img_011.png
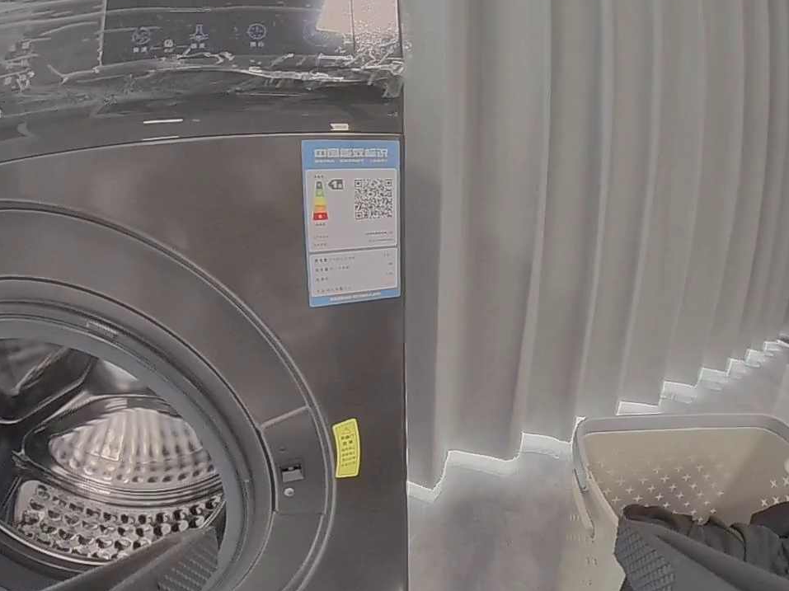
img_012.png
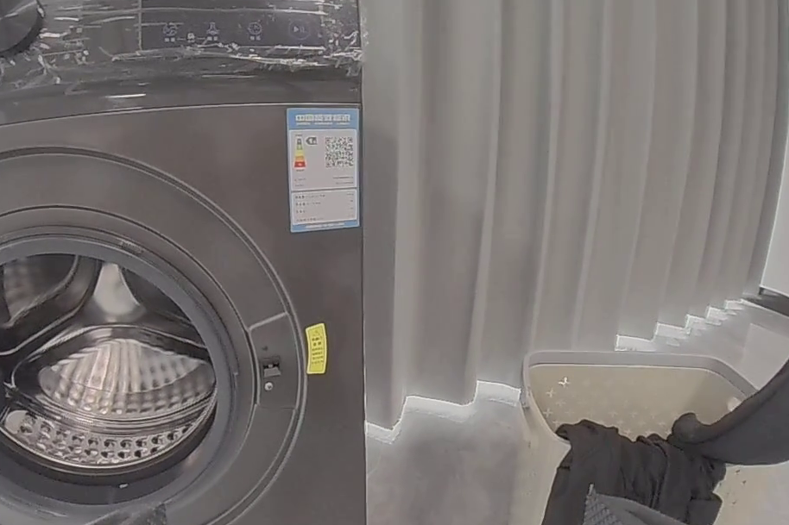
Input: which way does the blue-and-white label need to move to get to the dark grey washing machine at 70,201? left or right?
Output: left
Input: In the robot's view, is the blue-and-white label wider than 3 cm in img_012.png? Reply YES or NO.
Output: YES
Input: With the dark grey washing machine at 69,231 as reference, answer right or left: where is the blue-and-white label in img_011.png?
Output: right
